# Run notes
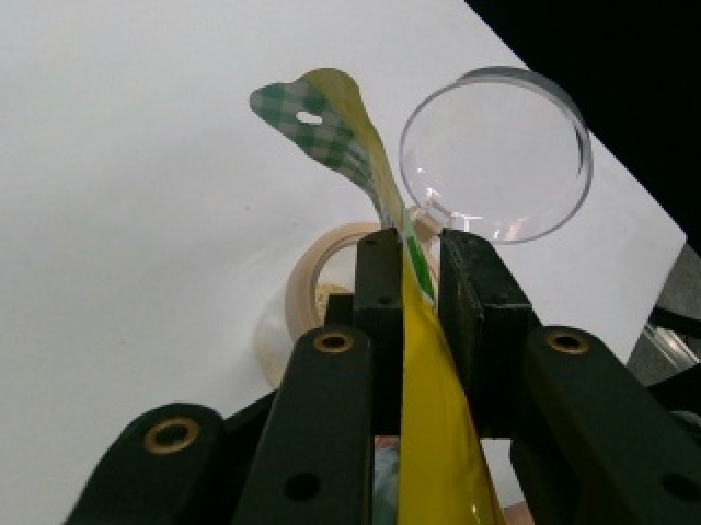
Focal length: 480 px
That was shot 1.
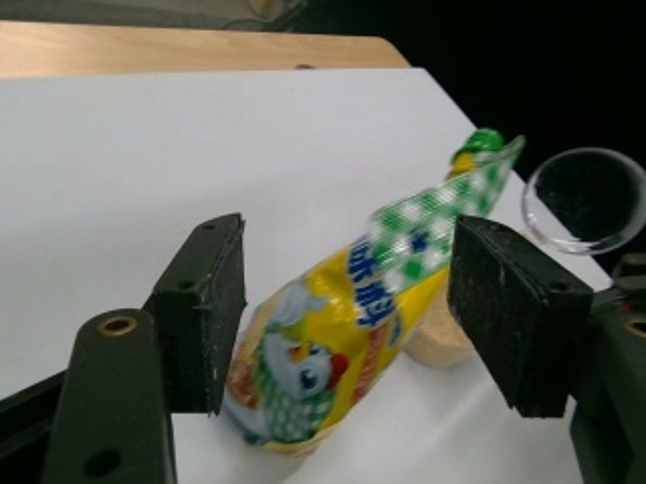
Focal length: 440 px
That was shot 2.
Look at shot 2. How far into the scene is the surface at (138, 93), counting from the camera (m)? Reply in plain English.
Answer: I'd say 0.363 m.
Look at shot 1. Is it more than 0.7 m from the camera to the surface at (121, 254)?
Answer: No.
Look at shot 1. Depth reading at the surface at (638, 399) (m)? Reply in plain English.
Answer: Its depth is about 0.061 m.
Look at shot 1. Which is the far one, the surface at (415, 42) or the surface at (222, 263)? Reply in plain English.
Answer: The surface at (415, 42) lies farther out.
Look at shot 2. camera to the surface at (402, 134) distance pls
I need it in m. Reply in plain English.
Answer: About 0.548 m from the camera.
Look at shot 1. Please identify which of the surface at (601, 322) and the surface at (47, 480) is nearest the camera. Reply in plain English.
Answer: That would be the surface at (47, 480).
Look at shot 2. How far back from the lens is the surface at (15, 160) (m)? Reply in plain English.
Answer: It's about 0.275 m away.
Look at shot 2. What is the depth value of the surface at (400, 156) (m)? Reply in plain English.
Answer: Estimated at 0.519 m.
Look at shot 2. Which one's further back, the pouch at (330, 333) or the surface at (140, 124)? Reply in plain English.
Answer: The surface at (140, 124) lies farther out.
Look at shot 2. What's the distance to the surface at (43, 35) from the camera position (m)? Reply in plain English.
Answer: It's 0.374 m away.
